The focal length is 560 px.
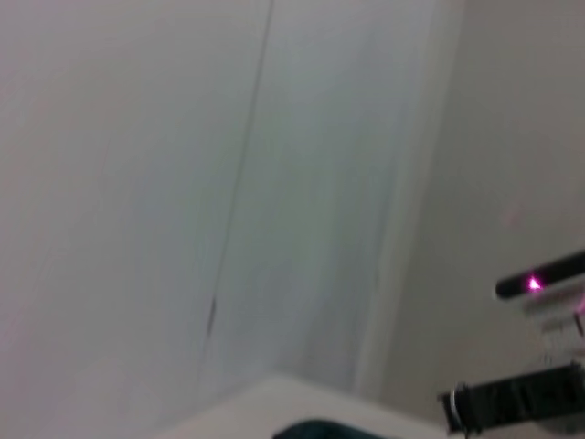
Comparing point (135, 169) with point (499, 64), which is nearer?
point (135, 169)

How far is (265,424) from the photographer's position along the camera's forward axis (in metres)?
0.686

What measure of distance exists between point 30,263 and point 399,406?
1.316 metres

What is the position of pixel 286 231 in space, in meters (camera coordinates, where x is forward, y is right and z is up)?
(0.793, 0.000, -0.014)

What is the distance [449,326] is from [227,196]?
3.393 feet

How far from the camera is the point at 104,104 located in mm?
427

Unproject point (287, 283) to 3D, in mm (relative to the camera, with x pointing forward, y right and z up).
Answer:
(846, 1, -94)

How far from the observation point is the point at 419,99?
3.991 feet

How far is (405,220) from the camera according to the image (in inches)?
54.75

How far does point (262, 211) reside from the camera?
70.9 centimetres

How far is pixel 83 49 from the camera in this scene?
39.8 centimetres

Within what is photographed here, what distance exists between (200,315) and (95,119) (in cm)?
29.2

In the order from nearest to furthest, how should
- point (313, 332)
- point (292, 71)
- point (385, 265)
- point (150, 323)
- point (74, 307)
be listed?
point (74, 307) < point (150, 323) < point (292, 71) < point (313, 332) < point (385, 265)

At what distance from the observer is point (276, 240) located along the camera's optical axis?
773 mm

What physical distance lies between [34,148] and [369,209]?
2.633 feet

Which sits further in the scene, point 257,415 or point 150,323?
point 257,415

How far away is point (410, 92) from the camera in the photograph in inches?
45.34

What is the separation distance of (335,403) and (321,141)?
37.8cm

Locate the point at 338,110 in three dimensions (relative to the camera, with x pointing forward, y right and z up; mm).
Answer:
(835, 78, 168)

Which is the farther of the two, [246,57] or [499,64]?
[499,64]

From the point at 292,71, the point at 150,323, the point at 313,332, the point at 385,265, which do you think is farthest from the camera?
the point at 385,265

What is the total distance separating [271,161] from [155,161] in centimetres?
21.6

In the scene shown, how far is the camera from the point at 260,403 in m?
0.747
